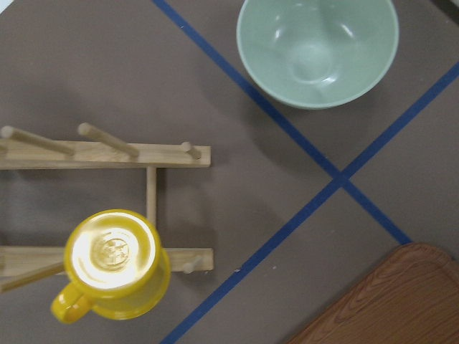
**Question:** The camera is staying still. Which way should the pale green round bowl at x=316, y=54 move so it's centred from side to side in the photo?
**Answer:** left

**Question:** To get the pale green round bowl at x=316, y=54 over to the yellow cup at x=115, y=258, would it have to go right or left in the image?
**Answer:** left

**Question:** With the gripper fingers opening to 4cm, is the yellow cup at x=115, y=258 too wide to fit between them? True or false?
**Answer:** true

